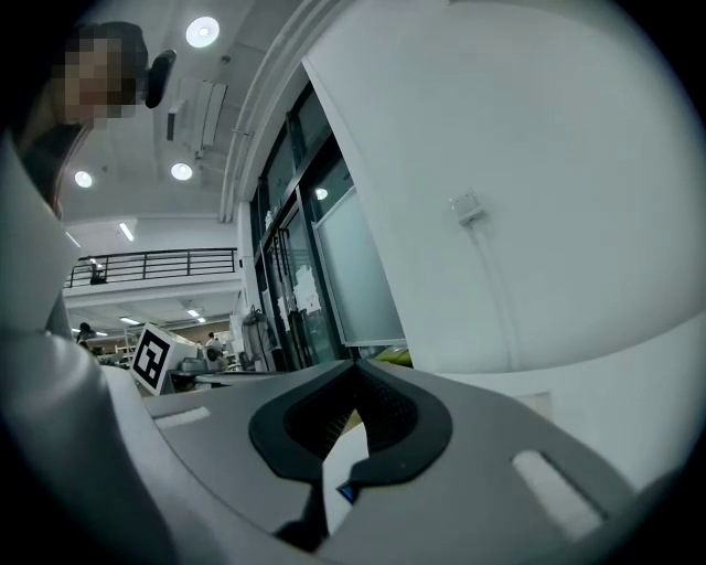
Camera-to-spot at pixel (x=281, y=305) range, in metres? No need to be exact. 2.5 m
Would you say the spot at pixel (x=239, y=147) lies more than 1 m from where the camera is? yes
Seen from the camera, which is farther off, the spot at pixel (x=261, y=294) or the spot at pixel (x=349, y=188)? the spot at pixel (x=261, y=294)
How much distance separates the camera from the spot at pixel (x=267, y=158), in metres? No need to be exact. 3.0 m
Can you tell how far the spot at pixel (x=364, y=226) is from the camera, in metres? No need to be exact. 1.2 m
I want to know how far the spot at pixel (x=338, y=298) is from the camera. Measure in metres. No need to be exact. 1.5 m
